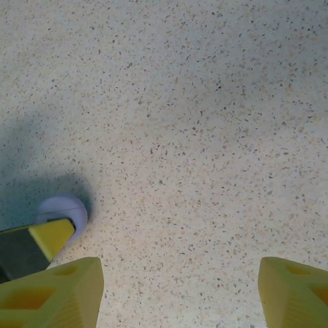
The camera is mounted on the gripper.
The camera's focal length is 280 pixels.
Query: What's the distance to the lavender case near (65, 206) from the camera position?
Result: 28.0 cm
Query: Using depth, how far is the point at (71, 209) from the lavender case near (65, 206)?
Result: 0.6 cm
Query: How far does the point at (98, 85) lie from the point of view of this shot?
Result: 31.1 cm
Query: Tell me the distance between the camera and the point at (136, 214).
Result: 27.3 cm
